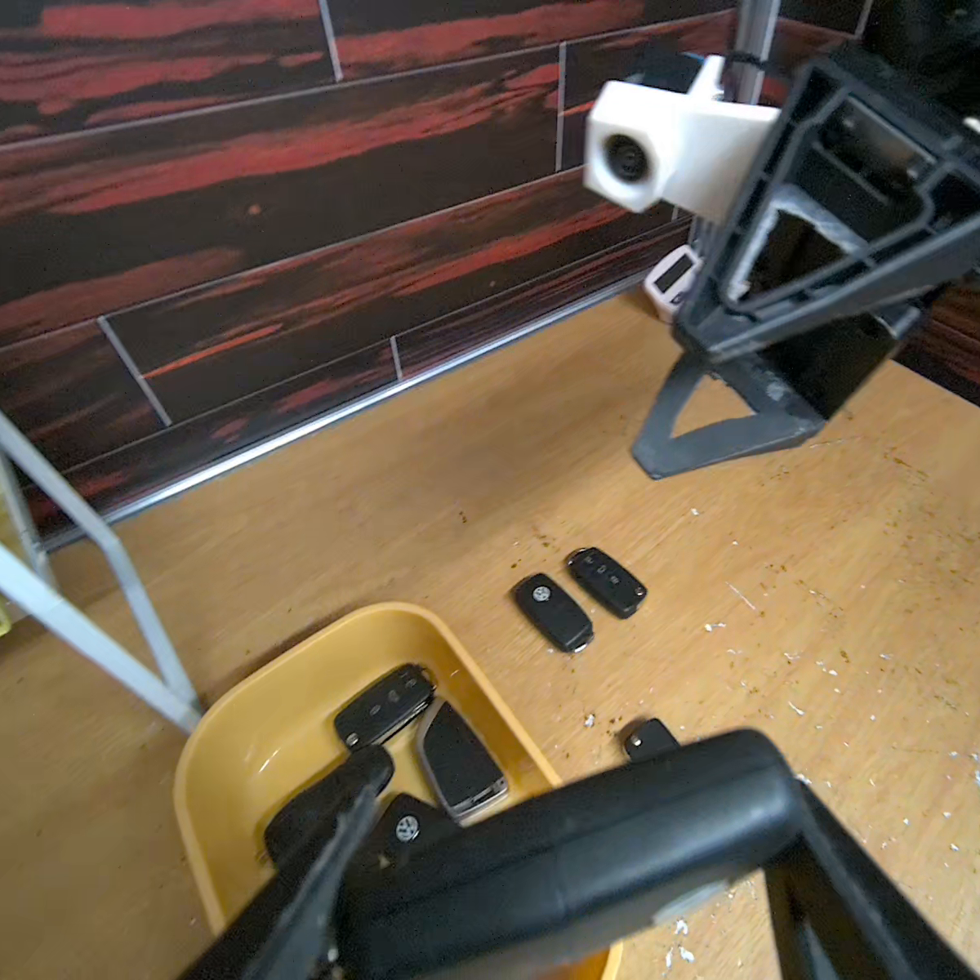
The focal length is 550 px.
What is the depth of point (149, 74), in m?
0.368
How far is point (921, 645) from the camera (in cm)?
42.5
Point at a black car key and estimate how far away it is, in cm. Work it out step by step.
Pixel: (543, 600)
Edge pixels: (523, 581), (586, 645)
Apparent span = √((586 - 523)² + (645 - 581)²) = 90 px
True span ≈ 6.7 cm
Depth = focal length × true span / apparent span = 550 × 6.7 / 90 = 40.9 cm
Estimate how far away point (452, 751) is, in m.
0.353
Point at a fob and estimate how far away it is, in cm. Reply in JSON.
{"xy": [396, 699], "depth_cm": 37.2}
